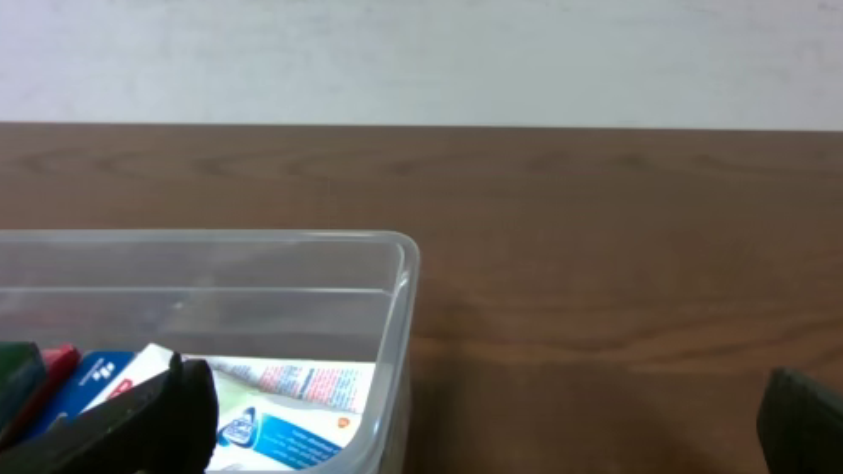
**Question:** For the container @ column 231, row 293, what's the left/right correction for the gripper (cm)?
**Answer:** Roughly 13.5cm left for the container @ column 231, row 293.

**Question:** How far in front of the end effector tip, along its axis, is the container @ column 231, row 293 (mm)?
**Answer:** Estimated 172mm.

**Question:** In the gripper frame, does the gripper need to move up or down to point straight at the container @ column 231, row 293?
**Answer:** Go down.

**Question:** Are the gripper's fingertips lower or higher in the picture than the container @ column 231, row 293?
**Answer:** The gripper's fingertips are lower in the picture.

